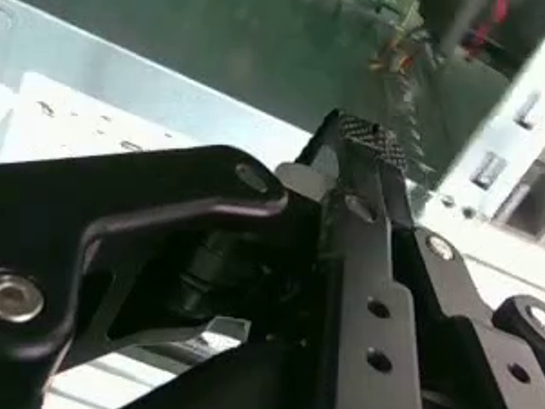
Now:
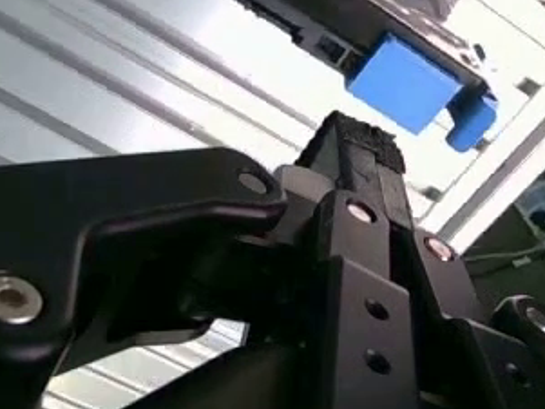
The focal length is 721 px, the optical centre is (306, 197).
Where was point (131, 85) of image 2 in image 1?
hidden
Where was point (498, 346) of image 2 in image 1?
on the gripper
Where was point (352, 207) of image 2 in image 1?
moved
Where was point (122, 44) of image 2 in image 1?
hidden
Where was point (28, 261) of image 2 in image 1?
on the gripper
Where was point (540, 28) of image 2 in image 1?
out of view
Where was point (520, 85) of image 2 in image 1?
out of view
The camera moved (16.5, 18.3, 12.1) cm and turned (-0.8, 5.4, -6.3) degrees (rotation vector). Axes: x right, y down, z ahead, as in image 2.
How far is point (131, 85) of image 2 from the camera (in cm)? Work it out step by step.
In image 1: hidden, so can't triangulate
Depth: about 37.5 cm
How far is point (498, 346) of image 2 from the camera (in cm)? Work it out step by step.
In image 1: it moves with the camera, so can't triangulate
Depth: about 10.1 cm
